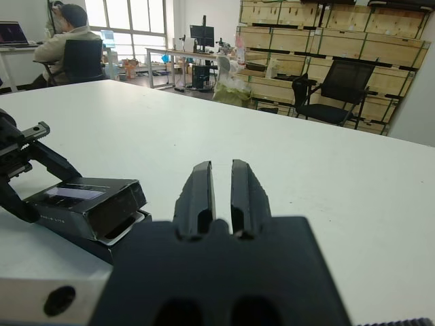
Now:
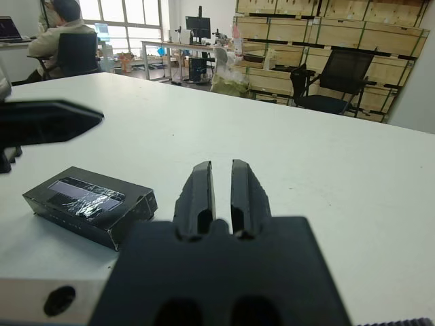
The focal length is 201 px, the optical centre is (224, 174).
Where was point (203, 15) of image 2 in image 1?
[207, 25]
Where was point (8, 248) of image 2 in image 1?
[6, 257]
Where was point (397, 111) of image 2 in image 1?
[397, 122]
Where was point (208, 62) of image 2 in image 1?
[211, 70]
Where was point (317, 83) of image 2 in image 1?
[319, 92]
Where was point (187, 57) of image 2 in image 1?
[190, 64]
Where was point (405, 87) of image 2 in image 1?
[406, 97]
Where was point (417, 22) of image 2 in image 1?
[418, 34]
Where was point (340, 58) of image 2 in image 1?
[342, 68]
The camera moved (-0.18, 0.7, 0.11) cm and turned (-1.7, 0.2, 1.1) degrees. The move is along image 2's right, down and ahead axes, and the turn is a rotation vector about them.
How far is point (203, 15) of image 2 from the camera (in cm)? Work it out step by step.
In image 1: (207, 25)
Lens distortion: small
Corrected for the turn = (207, 25) rotated by (1.7, -0.2, -1.1) degrees = (203, 16)
Disparity in y = 16 − 15 = 1 px, too small to triangulate
Depth ≈ 413.7 cm
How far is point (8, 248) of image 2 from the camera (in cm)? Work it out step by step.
In image 1: (6, 257)
Lens distortion: too large to triangulate
Depth ≈ 16.7 cm
